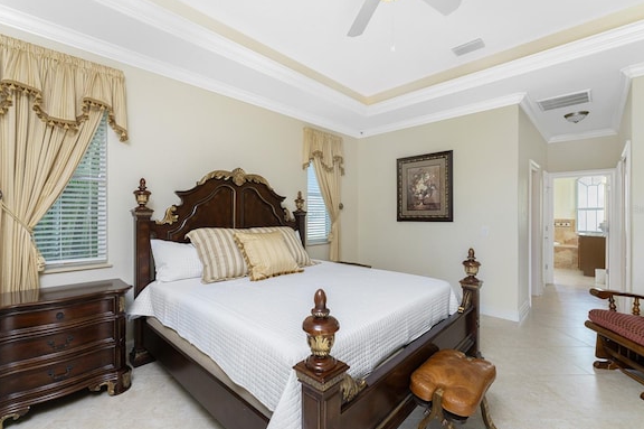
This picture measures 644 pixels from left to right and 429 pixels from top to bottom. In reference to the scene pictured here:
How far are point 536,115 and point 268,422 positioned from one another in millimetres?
4970

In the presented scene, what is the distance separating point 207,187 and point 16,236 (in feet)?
4.85

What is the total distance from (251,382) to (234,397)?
0.20 meters

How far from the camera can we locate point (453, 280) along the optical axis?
4.29 meters

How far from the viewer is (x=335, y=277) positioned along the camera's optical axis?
278cm

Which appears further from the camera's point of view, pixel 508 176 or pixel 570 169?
pixel 570 169

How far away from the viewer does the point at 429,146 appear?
4.48m

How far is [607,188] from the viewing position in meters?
5.39

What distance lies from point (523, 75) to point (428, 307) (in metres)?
2.65

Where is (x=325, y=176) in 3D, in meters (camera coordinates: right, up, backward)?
(0.05, 0.58, -4.66)

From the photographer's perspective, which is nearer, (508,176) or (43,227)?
(43,227)

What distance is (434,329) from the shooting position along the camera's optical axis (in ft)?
7.06

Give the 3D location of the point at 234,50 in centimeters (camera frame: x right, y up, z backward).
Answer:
(-82, 151, -281)

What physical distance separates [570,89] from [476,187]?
1424mm

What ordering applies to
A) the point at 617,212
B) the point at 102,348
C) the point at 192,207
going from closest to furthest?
the point at 102,348 → the point at 192,207 → the point at 617,212

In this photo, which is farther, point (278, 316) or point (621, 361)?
point (621, 361)

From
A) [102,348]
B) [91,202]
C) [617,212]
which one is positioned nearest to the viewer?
[102,348]

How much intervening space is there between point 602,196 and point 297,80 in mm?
8231

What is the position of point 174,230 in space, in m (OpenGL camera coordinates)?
(-1.40, -0.15, -2.90)

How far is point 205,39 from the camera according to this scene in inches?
103

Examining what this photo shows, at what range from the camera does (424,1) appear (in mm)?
2170

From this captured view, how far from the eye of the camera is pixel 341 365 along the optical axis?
1.24 m

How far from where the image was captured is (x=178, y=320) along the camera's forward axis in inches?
83.4
